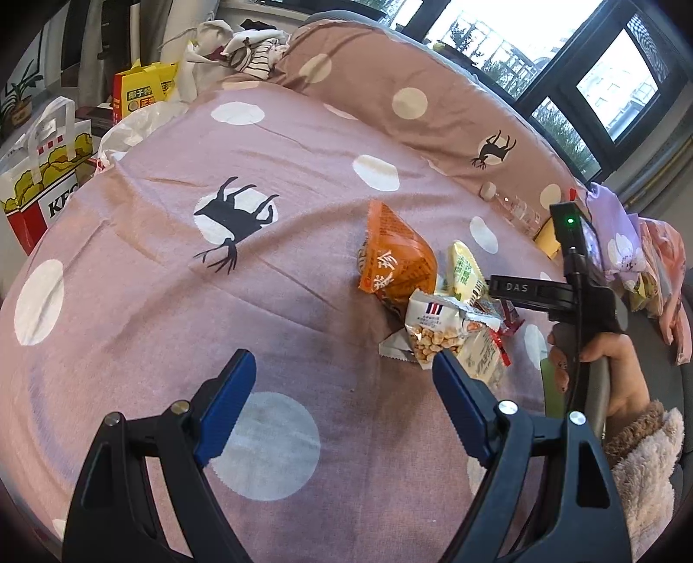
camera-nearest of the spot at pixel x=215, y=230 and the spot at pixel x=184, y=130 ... spot at pixel x=215, y=230
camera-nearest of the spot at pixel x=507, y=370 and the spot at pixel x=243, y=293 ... spot at pixel x=243, y=293
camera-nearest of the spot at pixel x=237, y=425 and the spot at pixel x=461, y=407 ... spot at pixel x=461, y=407
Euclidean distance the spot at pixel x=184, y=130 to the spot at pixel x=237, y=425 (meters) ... 0.29
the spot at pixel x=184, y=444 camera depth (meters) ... 0.05
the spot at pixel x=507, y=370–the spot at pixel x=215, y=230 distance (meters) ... 0.32
